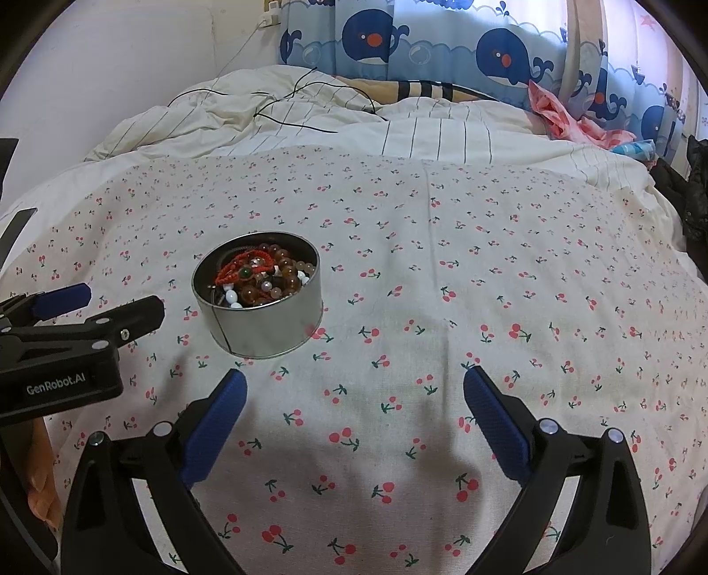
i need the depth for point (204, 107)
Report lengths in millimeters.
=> Roughly 547mm
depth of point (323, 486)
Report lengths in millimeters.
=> Roughly 125mm
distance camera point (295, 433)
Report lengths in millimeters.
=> Roughly 143mm
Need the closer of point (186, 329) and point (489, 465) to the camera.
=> Point (489, 465)
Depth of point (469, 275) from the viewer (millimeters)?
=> Roughly 228mm
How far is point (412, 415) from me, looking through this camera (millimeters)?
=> Roughly 147mm
